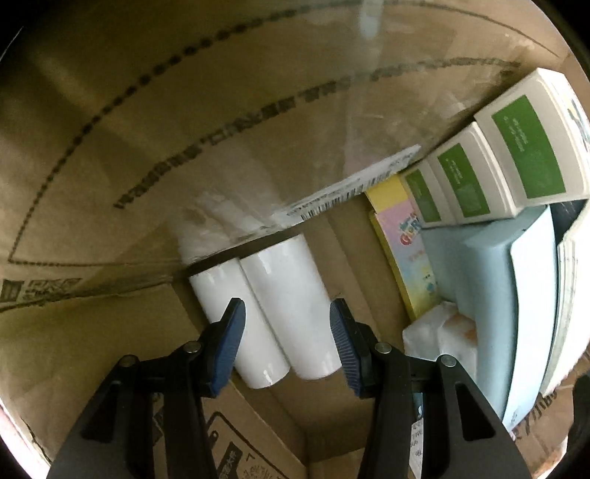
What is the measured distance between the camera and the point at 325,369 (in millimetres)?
173

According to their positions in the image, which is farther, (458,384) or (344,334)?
(344,334)

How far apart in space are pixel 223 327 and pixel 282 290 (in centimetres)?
7.9

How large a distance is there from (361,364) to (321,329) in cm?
10.8

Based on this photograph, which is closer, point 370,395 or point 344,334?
point 370,395

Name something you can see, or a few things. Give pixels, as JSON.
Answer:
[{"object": "yellow card pack", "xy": [406, 251]}, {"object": "pale blue book", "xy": [481, 277]}, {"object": "barcode label", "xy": [351, 188]}, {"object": "cardboard box", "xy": [110, 154]}]

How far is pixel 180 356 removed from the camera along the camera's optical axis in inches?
2.68

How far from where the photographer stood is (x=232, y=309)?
0.350ft

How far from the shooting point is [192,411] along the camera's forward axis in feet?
0.145

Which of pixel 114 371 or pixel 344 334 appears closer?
pixel 114 371

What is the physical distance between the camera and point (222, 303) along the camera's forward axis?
0.535 ft

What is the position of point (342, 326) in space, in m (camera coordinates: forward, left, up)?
(0.095, -0.021, -0.039)

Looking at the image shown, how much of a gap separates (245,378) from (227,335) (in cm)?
12.8

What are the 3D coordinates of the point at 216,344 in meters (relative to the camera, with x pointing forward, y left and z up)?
(0.080, 0.031, -0.042)

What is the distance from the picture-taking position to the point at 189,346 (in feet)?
0.246

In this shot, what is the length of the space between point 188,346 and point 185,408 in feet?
0.108

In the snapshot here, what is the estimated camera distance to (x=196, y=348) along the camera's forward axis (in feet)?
0.245

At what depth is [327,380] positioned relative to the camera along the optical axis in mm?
200
